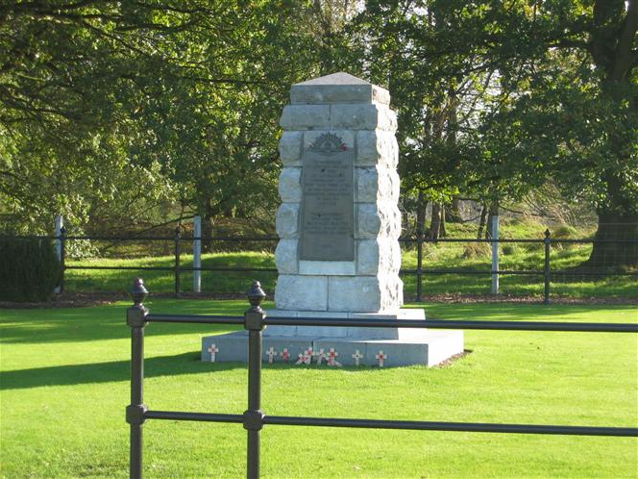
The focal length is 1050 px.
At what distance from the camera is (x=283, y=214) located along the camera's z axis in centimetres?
1283

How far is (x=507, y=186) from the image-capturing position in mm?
24408

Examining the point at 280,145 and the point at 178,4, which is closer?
the point at 280,145

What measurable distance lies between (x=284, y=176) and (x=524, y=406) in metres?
4.91

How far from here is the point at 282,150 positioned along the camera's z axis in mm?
12812

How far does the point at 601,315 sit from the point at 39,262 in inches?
430

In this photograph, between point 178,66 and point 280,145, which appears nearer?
point 280,145

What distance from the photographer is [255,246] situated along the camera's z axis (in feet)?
97.8

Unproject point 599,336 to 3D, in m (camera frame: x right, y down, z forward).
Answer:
(3.97, 1.37, 14.87)

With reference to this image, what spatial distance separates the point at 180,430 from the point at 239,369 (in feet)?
10.3

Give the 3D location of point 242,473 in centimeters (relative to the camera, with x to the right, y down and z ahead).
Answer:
(-50, 152, 682)

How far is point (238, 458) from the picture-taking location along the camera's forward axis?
23.7 ft

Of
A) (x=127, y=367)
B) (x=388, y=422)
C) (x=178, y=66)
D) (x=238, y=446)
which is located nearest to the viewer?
(x=388, y=422)

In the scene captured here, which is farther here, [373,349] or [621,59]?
[621,59]

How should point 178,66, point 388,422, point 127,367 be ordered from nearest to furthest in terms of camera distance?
point 388,422, point 127,367, point 178,66

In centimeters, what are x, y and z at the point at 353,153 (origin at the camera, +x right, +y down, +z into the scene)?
(41, -103, 1252)

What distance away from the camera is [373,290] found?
41.1 feet

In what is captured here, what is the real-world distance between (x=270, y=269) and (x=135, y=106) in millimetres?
4412

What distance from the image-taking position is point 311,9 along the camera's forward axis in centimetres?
2883

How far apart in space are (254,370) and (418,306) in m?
15.3

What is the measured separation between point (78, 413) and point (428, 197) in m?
18.9

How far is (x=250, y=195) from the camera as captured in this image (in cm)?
2778

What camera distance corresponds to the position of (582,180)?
72.8 feet
